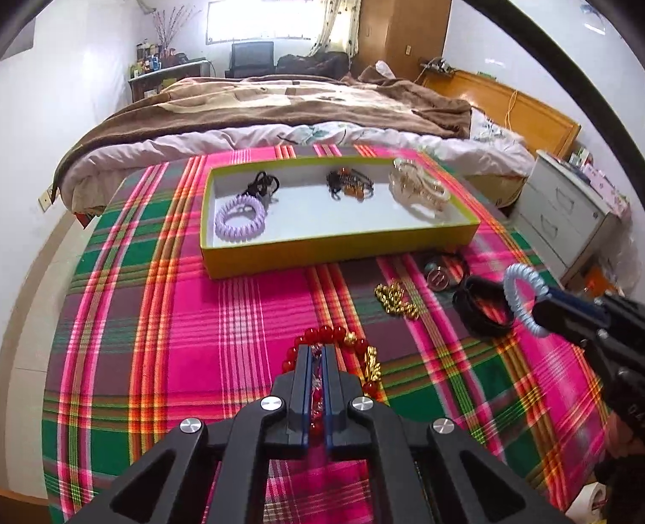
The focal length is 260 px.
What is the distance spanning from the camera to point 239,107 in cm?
80.8

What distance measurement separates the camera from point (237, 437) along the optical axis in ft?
0.193

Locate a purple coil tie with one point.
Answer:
(241, 218)

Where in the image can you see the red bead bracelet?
(322,337)

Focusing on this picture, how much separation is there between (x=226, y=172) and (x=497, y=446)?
37.4 centimetres

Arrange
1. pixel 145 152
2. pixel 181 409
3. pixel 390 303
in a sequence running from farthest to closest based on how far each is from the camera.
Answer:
pixel 145 152
pixel 390 303
pixel 181 409

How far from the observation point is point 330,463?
0.115 m

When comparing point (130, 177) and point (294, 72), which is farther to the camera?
point (294, 72)

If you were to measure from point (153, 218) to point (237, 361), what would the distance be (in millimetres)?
208

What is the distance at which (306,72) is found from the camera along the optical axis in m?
1.934

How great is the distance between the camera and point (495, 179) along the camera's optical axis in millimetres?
856

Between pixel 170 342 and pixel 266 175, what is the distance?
197 mm

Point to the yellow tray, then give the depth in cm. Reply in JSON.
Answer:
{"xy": [339, 246], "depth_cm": 21.3}

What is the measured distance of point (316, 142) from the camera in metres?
0.645

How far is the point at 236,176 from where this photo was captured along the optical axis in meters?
0.290

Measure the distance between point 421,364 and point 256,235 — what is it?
0.592 ft

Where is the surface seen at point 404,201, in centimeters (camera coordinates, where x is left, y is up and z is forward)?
(-10.0, 7.6, 30.5)

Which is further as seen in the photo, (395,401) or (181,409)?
(395,401)

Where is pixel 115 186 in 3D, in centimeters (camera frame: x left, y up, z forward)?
(56.8, 22.4, 53.3)

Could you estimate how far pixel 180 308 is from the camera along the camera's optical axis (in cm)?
17.8
